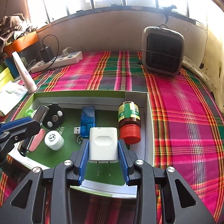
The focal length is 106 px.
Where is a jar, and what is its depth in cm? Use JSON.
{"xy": [129, 118], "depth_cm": 13.5}
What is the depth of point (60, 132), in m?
0.17
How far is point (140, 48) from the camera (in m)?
0.37
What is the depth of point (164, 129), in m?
0.15
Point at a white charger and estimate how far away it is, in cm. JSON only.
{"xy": [103, 143], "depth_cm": 11.4}
